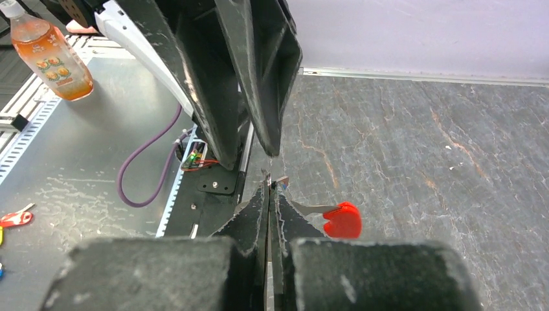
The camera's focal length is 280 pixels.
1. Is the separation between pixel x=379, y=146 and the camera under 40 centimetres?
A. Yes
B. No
B
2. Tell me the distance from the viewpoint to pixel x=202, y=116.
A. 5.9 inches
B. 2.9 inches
A
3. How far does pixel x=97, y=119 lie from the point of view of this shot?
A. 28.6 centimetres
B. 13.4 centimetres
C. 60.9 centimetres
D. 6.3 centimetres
C
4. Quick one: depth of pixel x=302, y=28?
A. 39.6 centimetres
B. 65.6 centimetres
B
